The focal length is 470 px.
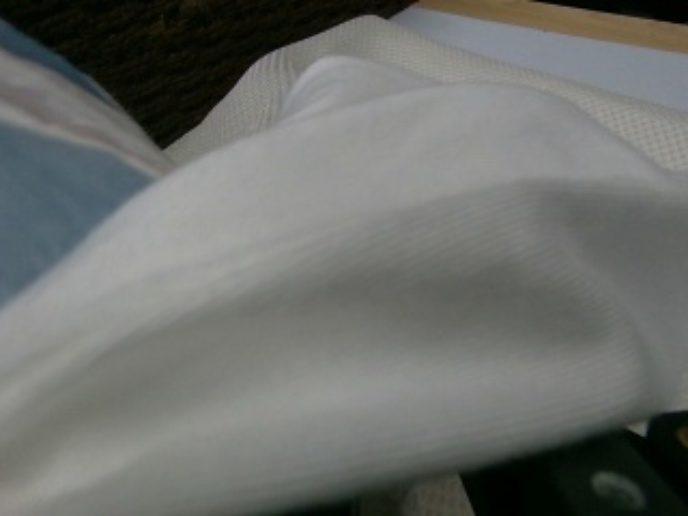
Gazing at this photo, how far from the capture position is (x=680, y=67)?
27.6cm

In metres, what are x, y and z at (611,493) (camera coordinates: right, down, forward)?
(0.029, 0.026, 0.050)

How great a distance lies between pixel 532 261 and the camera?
6.9cm

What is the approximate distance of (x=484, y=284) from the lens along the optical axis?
0.223 ft

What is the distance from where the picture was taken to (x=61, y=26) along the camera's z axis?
19.9cm

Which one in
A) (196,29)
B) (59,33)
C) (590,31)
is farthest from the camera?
(590,31)

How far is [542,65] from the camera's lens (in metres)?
0.297

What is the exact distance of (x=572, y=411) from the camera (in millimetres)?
64

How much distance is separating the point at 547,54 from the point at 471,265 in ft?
0.968

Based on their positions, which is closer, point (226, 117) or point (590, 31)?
point (226, 117)

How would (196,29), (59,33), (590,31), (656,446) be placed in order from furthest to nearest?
(590,31)
(196,29)
(59,33)
(656,446)

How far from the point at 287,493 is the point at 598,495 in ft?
0.116

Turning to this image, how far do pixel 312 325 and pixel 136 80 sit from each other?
0.219 m

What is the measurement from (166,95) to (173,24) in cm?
3.5

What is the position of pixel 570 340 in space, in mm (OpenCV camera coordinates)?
(34, 12, 69)

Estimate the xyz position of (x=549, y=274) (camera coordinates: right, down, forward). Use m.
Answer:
(0.031, 0.002, 0.070)

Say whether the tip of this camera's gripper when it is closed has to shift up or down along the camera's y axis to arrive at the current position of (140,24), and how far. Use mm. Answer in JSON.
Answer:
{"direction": "up", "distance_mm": 118}

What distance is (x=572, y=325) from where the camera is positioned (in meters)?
0.070

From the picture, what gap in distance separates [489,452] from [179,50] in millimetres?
249

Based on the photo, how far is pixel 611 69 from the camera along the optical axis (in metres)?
0.283

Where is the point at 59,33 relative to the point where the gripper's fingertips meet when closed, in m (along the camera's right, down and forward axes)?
(-0.132, -0.102, 0.087)

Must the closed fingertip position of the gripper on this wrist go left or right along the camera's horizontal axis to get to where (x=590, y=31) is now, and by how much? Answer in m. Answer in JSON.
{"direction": "right", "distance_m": 0.161}

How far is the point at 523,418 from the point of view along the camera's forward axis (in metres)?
0.063

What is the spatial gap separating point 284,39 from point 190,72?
2.78 inches

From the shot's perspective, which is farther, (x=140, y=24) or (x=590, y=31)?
(x=590, y=31)

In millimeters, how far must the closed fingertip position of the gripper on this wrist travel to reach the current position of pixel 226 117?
194

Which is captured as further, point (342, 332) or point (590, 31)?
point (590, 31)
